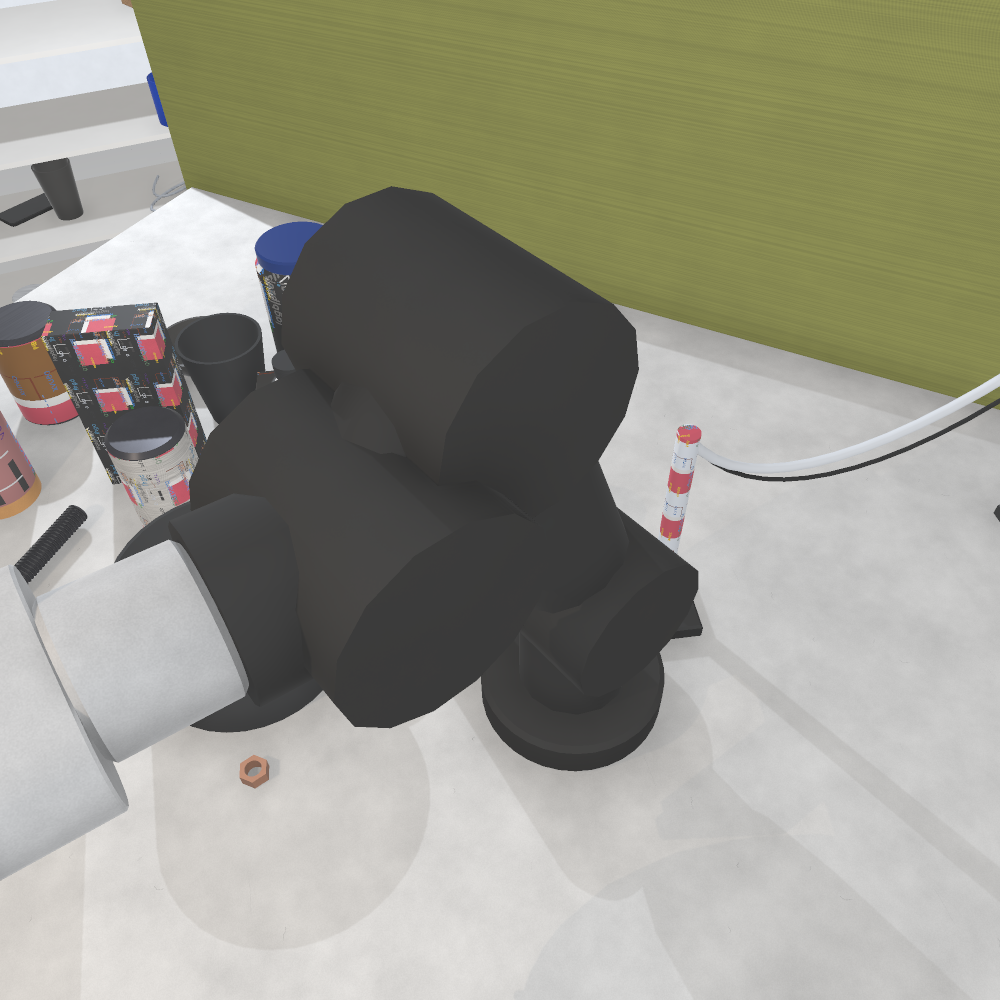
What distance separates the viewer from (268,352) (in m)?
1.002

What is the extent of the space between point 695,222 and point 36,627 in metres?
0.805

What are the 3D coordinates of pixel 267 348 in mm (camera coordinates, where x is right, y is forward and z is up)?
(-267, 1007, 174)

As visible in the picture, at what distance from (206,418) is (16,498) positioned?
0.196 meters

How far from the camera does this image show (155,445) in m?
0.720

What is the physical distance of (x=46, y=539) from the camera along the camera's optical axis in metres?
0.783

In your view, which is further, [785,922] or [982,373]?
[982,373]

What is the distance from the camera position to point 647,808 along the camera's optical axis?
0.629 m

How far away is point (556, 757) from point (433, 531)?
0.371 metres

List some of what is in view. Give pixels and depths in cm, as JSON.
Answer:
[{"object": "bolt", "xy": [50, 542], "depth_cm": 78.2}, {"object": "box", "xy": [118, 368], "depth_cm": 76.3}]

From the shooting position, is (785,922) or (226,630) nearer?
(226,630)

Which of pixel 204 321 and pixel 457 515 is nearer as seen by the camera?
pixel 457 515

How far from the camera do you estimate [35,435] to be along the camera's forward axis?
35.92 inches

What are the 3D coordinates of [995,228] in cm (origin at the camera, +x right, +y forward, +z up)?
(45.2, 79.9, 24.8)

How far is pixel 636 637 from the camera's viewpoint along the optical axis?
55.8 cm

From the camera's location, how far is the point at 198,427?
0.856m

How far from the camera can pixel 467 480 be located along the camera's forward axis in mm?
340

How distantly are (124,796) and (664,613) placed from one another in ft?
1.142
